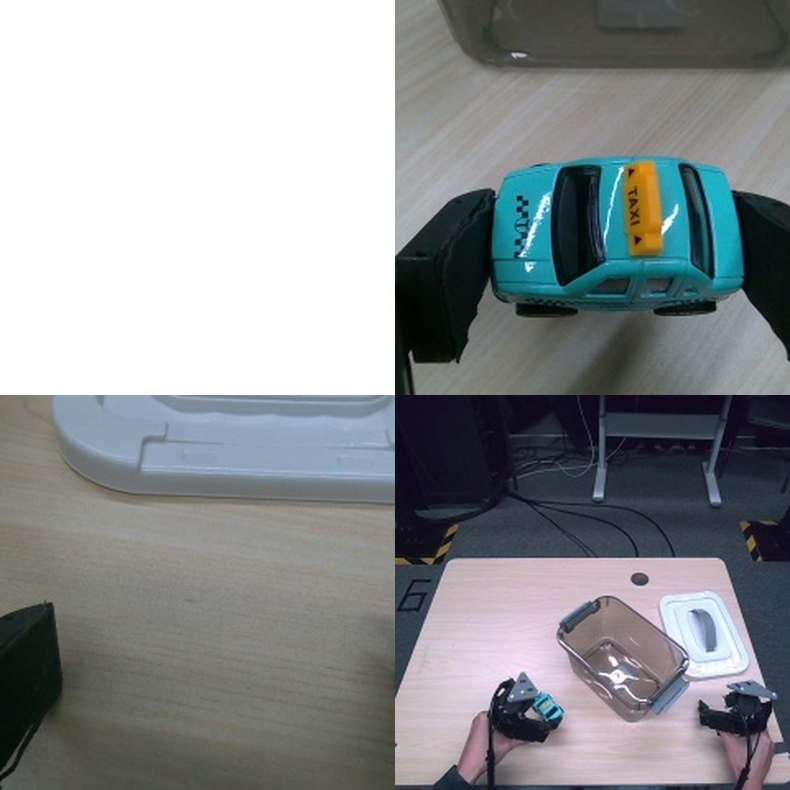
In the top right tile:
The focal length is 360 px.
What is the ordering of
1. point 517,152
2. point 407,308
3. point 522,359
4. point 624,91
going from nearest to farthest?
point 407,308 < point 522,359 < point 517,152 < point 624,91

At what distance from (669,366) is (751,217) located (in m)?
0.07

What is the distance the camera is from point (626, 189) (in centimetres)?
8.0

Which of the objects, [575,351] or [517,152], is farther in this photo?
[517,152]

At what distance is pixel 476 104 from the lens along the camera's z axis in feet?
0.58

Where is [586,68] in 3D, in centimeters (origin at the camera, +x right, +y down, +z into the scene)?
(-0.3, -6.9, 19.1)

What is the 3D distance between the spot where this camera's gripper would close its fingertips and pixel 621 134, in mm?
72

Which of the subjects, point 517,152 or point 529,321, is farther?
point 517,152

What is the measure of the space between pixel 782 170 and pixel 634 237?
12.9cm

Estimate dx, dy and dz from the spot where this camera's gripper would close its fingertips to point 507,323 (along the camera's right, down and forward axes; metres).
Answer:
(-0.039, 0.040, 0.021)

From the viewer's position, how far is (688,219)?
8.2 cm

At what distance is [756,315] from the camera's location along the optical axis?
0.14 m

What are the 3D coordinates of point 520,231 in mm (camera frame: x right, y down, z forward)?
(-17, 8, 84)

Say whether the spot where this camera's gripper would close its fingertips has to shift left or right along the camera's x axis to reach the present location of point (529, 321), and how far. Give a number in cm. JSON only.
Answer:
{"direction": "left", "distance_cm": 3.1}

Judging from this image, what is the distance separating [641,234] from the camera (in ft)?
0.25

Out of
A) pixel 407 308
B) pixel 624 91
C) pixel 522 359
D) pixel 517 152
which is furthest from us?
pixel 624 91

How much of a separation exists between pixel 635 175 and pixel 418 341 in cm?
5.5

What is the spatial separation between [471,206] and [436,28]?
159 mm

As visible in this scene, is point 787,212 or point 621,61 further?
point 621,61

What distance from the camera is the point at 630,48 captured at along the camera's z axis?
0.20 meters

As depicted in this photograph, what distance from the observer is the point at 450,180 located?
15.8cm

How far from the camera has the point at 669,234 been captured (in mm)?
79

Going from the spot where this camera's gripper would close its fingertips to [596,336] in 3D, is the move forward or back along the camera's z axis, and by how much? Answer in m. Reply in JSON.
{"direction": "forward", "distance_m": 0.021}

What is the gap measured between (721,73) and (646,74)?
0.138 feet

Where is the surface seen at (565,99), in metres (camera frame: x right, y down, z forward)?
(-0.014, -0.050, 0.181)

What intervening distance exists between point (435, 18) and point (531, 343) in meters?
0.18

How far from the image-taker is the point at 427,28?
196 mm
